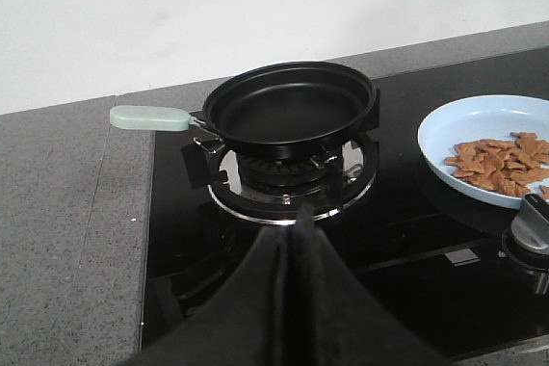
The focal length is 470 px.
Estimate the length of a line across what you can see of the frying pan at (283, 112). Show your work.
True size ≈ 20.5 cm
Edges: (145, 129), (378, 100)
Size in pixels = √((378 − 145)² + (129 − 100)²) = 235 px
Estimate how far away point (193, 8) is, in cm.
65.8
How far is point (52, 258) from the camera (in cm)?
43.0
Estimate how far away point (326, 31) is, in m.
0.720
